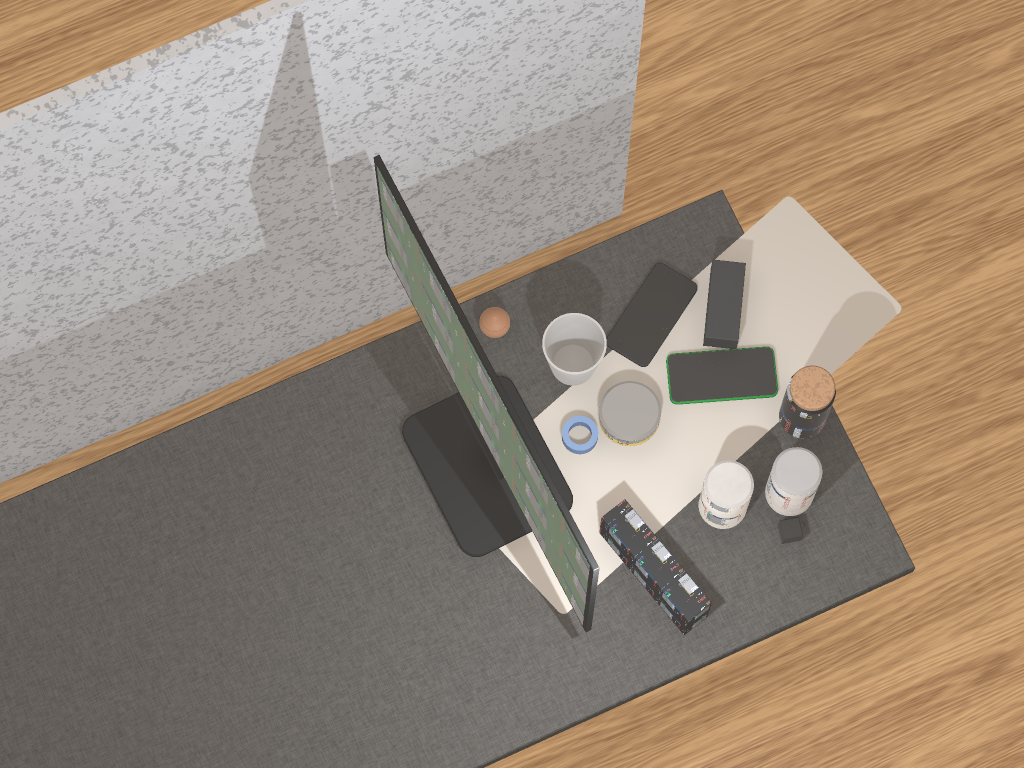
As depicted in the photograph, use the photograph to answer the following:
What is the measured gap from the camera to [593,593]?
343.9 centimetres

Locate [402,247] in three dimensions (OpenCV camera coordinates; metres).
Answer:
(-0.139, -0.174, 3.598)

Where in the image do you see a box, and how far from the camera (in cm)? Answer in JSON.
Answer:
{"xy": [654, 567], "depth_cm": 373.6}

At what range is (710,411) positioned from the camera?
12.765 feet

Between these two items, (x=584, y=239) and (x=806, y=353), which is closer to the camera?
(x=806, y=353)

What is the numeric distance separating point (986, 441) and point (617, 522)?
117.3cm

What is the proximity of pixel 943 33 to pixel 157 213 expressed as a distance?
5.393ft

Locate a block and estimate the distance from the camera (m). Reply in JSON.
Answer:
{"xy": [724, 304], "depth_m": 3.892}

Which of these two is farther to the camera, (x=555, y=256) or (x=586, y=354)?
(x=555, y=256)

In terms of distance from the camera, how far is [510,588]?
12.535 feet

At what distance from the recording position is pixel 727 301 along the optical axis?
153.28 inches

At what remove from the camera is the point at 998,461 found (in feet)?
15.467

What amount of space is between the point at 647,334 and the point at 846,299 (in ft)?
0.929

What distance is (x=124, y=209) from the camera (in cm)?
386.3

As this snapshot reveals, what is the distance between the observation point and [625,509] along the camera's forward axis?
375.9 centimetres

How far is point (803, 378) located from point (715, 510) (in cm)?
21.0

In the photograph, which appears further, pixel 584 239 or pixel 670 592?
pixel 584 239

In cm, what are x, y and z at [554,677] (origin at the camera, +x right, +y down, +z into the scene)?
(5.7, 39.3, 378.6)

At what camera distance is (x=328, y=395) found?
12.789 ft
